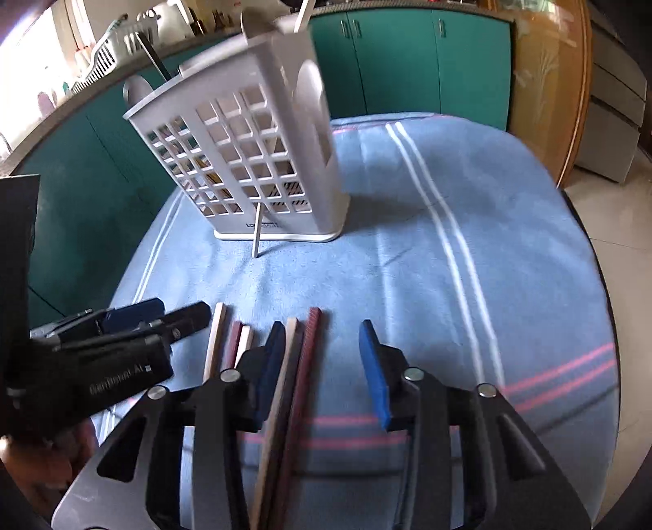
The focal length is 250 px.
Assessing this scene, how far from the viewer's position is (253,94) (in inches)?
4.19

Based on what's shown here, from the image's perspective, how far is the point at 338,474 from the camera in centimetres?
10.5

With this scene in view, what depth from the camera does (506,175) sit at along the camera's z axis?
200 millimetres

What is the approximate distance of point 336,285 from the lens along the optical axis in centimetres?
18.2

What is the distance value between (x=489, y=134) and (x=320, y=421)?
0.360 m

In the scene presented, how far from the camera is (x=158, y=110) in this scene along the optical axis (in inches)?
4.63

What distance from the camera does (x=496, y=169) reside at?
20.7cm

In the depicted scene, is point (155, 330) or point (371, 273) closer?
point (155, 330)

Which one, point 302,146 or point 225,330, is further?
point 225,330

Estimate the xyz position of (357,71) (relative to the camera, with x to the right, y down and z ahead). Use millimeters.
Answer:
(190, -1029, 1036)

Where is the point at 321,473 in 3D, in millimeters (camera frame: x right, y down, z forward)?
(-1, 120, 107)

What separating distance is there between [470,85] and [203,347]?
1.525 m

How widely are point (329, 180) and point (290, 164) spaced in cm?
3.5

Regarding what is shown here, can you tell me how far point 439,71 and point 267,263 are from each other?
137.6 cm

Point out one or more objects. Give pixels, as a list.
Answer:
- grey countertop (48,122)
- white dish rack (109,53)

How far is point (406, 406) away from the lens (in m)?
0.067

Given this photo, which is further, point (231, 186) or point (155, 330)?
point (231, 186)

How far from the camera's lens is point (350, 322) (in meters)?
0.162
